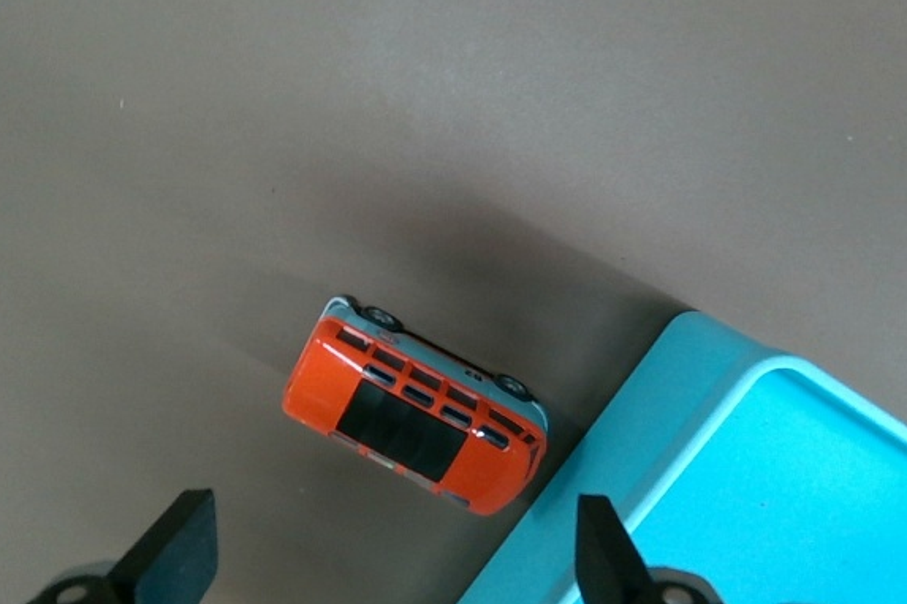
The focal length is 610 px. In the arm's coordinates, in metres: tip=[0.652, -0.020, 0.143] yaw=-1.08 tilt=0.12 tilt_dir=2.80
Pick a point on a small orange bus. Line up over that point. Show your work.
Small orange bus: at (415, 427)
Spot straight below the gripper: (435, 381)
Gap right in the picture ≈ -0.007 m
Gap up in the picture ≈ -0.018 m
Picture right, in the arm's axes = (cos(yaw), sin(yaw)) = (cos(-1.08), sin(-1.08)) = (0.471, -0.882)
Picture up, in the arm's axes = (-sin(yaw), cos(yaw)) = (0.882, 0.471)
Move = gap right × picture right + gap up × picture up = -0.007 × (0.471, -0.882) + (-0.018) × (0.882, 0.471) = (-0.019, -0.002) m
Target = tip + move = (0.652, -0.020) + (-0.019, -0.002) = (0.633, -0.022) m
Distance to move = √((-0.019)² + (-0.002)²) = 0.019 m
Lined up to begin with (within 0.02 m)? 0.019 < 0.02, so yes
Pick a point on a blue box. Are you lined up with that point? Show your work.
Blue box: at (757, 536)
Spot straight below the gripper: (435, 381)
Gap right in the picture ≈ 0.159 m
Gap up in the picture ≈ -0.095 m
Picture right, in the arm's axes = (cos(yaw), sin(yaw)) = (cos(-1.08), sin(-1.08)) = (0.471, -0.882)
Picture up, in the arm's axes = (-sin(yaw), cos(yaw)) = (0.882, 0.471)
Move = gap right × picture right + gap up × picture up = 0.159 × (0.471, -0.882) + (-0.095) × (0.882, 0.471) = (-0.009, -0.185) m
Target = tip + move = (0.652, -0.020) + (-0.009, -0.185) = (0.643, -0.205) m
Distance to move = √((-0.009)² + (-0.185)²) = 0.185 m
Lined up (within 0.02 m)? 0.185 ≥ 0.02, so no
